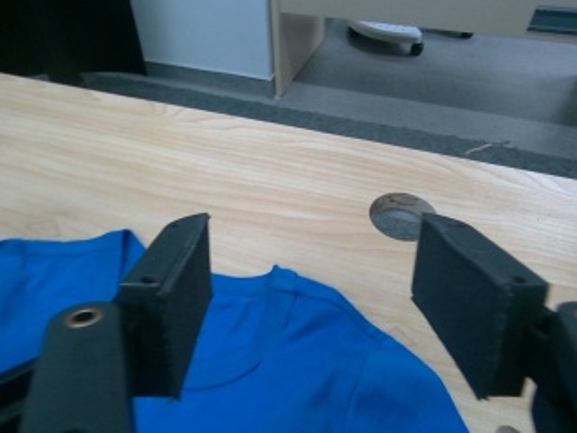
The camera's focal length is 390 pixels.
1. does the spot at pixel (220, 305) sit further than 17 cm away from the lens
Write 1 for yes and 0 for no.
1
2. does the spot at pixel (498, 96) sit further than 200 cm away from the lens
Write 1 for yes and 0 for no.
0
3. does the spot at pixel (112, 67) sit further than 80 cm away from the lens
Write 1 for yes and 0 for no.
1
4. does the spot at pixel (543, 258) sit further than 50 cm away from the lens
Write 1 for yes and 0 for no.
0
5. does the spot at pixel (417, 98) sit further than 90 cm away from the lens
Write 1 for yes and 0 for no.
1
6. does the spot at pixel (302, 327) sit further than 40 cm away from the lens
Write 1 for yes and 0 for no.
0
